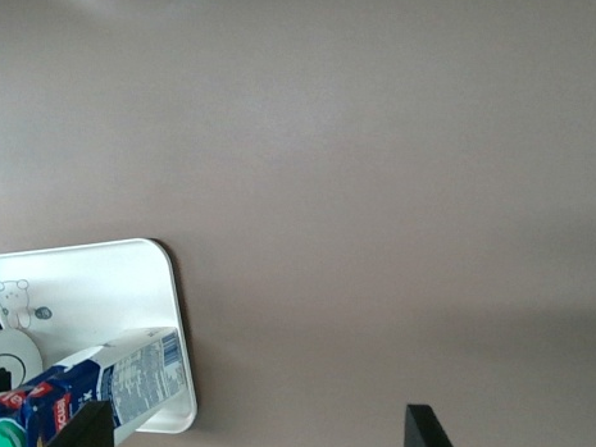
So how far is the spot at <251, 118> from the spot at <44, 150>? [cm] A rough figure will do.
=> approximately 26cm
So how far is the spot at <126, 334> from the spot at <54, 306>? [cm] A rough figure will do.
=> approximately 13cm
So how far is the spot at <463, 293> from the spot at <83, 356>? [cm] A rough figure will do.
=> approximately 34cm
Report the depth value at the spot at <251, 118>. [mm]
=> approximately 470mm
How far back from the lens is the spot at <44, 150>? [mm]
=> approximately 561mm
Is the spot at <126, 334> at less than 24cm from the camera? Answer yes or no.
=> no
